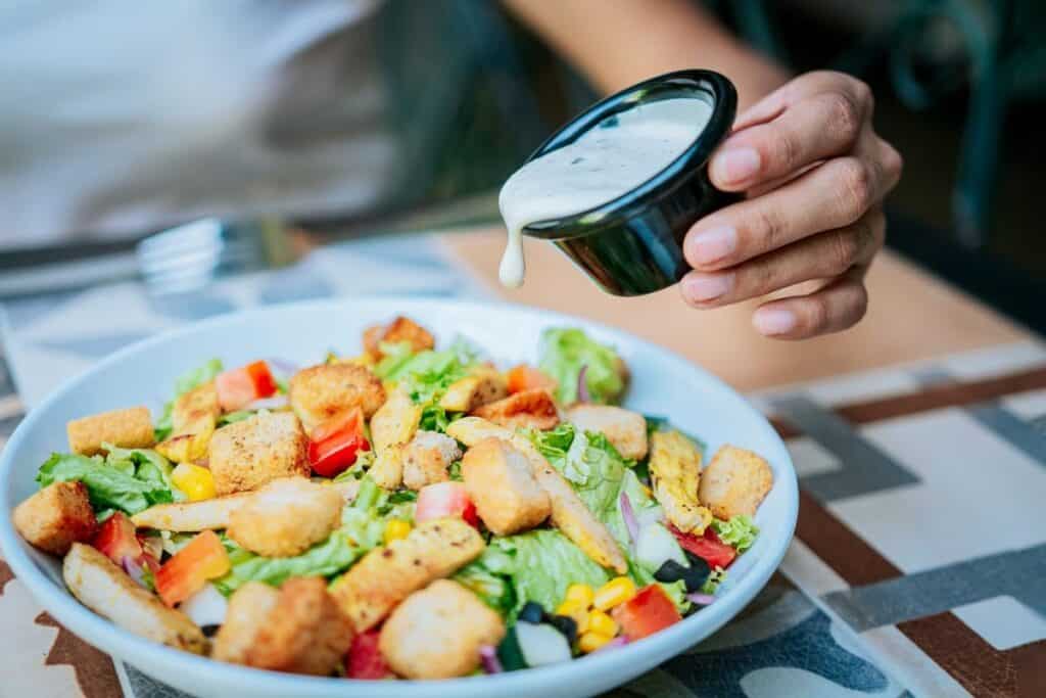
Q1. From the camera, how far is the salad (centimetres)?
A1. about 47.5 centimetres

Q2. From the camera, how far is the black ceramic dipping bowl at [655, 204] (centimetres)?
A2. about 47.4 centimetres

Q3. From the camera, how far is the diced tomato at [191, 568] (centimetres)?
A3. about 45.6 centimetres

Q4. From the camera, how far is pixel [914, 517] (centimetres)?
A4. about 57.8 centimetres

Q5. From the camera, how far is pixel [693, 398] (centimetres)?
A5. about 57.1 centimetres

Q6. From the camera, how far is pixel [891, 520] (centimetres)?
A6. about 57.5 centimetres

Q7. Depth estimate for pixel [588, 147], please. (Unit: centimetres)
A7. about 51.9 centimetres

